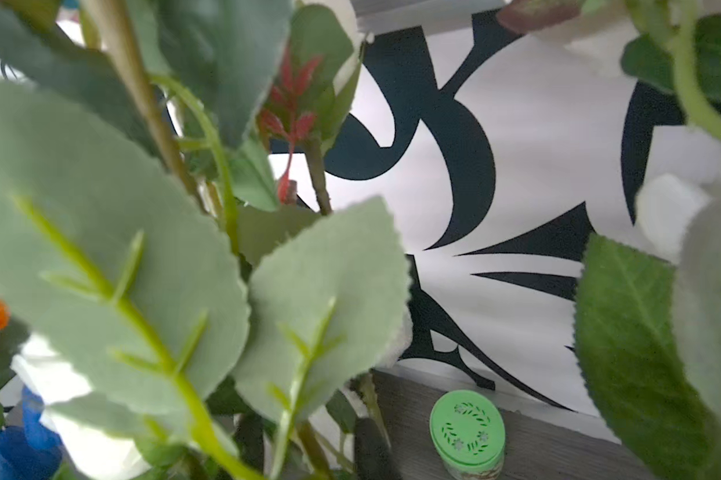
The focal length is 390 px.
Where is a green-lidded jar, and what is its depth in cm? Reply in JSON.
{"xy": [465, 421], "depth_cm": 37.5}
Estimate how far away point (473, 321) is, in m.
0.400
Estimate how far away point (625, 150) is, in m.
0.239
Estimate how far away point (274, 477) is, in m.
0.076
